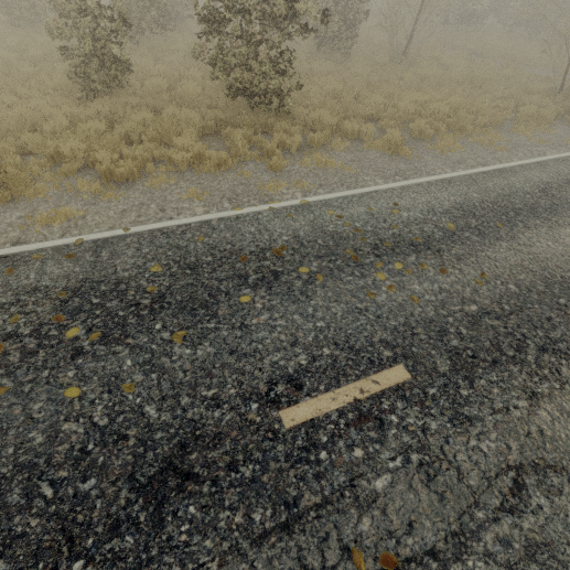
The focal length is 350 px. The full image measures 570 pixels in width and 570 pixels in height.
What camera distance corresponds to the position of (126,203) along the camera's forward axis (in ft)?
20.0

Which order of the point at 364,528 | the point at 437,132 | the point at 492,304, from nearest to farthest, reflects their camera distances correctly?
the point at 364,528 → the point at 492,304 → the point at 437,132

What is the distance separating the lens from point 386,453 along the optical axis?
11.0ft

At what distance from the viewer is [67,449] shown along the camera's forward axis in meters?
2.97

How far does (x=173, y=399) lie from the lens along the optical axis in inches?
134

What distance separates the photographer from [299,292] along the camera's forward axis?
184 inches

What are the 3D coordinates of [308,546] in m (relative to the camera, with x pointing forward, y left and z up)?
(2.78, -0.16, -1.94)

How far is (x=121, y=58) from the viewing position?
8.14 meters

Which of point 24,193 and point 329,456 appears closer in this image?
point 329,456

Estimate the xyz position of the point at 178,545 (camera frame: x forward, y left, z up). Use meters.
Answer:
(2.65, 0.80, -1.90)

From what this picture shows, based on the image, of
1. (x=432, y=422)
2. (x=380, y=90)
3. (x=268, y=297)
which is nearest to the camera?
(x=432, y=422)

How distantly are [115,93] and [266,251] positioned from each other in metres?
7.74

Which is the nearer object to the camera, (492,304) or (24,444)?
(24,444)

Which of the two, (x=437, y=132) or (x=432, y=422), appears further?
(x=437, y=132)

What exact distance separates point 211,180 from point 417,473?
594cm

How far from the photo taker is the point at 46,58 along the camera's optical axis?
11.4m

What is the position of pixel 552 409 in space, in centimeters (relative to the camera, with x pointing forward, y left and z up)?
(392, -272, -126)

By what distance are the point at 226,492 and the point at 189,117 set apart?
819cm

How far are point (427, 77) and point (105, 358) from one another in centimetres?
1697

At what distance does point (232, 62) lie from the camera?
8106 millimetres

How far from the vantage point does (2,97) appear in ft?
28.0

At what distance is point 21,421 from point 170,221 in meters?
3.46

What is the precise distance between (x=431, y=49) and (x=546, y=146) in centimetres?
1199
